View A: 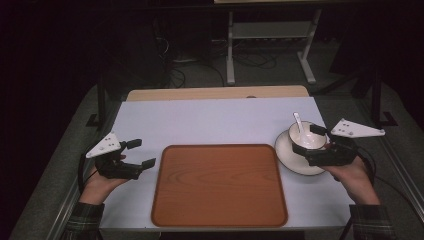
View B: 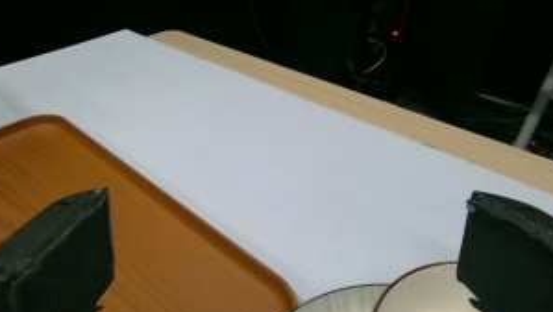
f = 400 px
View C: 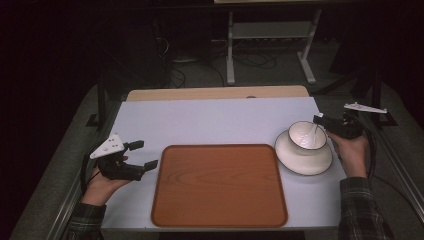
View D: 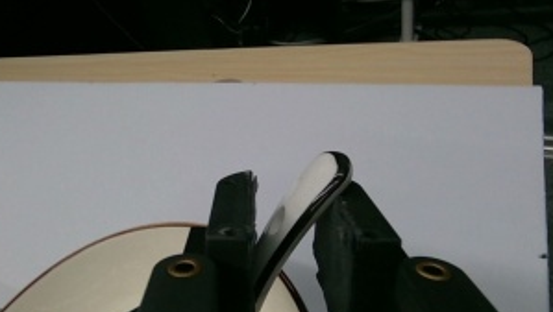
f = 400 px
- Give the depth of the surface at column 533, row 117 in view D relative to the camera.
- The surface at column 533, row 117 in view D sits about 24.4cm away.
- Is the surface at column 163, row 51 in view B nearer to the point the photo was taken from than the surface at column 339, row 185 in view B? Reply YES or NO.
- NO
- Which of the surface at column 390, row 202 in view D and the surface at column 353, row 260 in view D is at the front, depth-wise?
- The surface at column 353, row 260 in view D is the nearer one.
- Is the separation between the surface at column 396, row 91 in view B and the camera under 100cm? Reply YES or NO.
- NO
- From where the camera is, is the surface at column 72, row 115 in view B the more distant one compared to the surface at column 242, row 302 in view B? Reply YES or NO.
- YES
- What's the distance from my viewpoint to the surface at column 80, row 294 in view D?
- Close to 13.7cm.
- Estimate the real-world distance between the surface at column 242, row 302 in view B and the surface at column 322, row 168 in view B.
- I'd say 16.7cm.
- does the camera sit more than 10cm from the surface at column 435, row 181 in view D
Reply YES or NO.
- YES
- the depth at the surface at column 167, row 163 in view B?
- The depth is 39.0cm.
